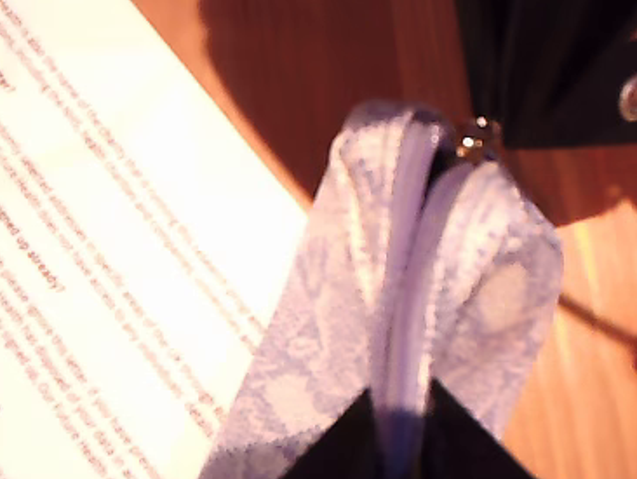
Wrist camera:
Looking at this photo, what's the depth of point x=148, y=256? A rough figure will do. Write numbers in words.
Twenty-one centimetres
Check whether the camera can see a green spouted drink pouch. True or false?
False
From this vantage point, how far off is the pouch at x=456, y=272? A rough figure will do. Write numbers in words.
Thirteen centimetres
